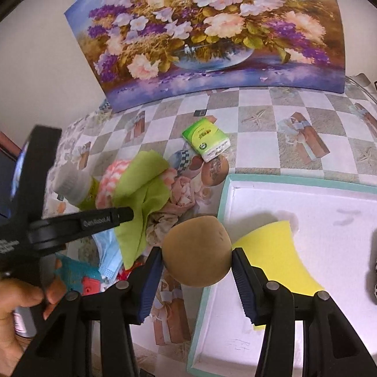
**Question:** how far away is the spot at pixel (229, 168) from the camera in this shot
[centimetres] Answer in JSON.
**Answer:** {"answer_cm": 24.0}

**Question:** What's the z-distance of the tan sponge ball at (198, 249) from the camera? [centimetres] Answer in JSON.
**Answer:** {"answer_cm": 10.6}

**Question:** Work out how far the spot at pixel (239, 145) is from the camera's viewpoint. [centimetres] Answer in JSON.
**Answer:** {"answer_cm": 25.1}

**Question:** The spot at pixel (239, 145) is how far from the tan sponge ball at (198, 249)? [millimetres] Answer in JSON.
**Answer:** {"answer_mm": 191}

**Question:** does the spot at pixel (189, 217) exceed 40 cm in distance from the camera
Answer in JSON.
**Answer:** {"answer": false}

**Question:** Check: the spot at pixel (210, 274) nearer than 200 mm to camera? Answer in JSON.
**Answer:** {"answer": true}

